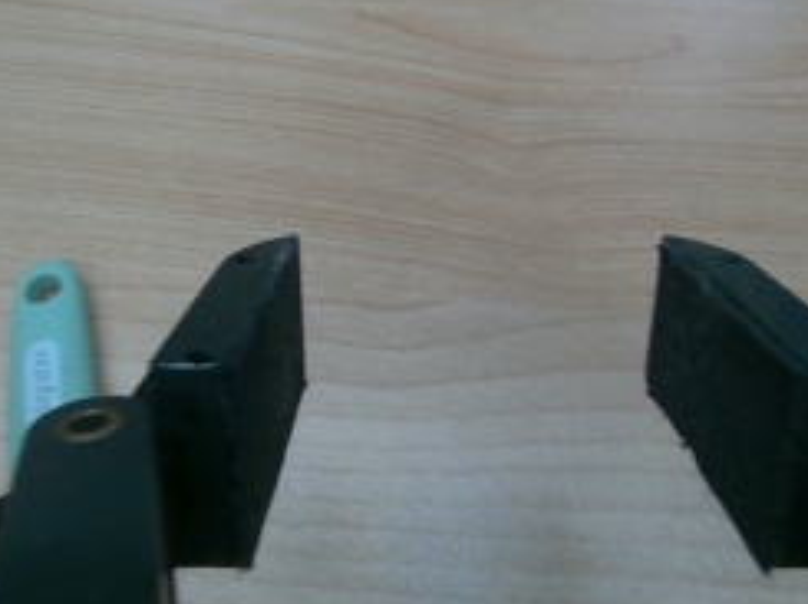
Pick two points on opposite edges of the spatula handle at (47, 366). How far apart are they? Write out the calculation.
Physical span: about 1.6 cm
Edge pixels: (11, 366), (93, 366)
Span in pixels = 93 - 11 = 82 px
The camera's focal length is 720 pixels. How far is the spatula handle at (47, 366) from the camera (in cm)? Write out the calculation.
Depth = focal length * physical span / span in pixels = 720 * 1.6 / 82 = 14.0 cm
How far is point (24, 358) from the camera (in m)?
0.15
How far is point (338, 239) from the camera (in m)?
0.17
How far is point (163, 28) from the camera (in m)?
0.21
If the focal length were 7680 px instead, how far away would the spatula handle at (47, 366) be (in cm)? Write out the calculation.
Depth = focal length * physical span / span in pixels = 7680 * 1.6 / 82 = 149.9 cm
